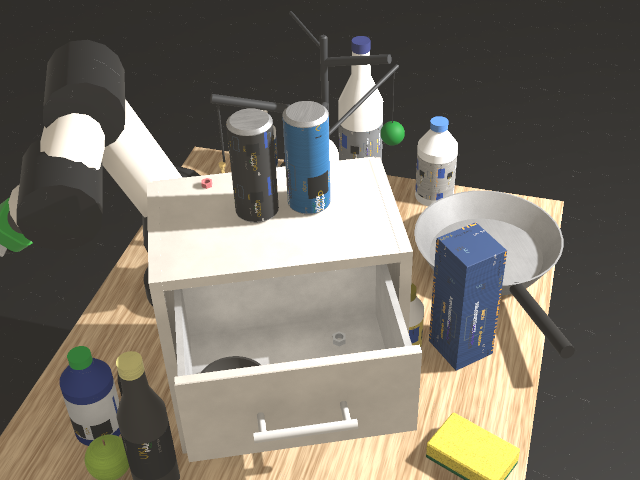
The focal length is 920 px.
the depth at the ball @ <392, 133>, in m? Answer in JSON. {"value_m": 1.49}
Tell me the distance from the viewpoint to the bottle @ <436, 163>. (Unit: m) Answer in JSON. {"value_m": 1.57}
Let me know the depth of the point at <241, 376>. (Unit: m) Answer in JSON. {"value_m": 0.96}
Estimate depth: the point at <457, 183>. (Unit: m) Answer in JSON. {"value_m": 2.83}
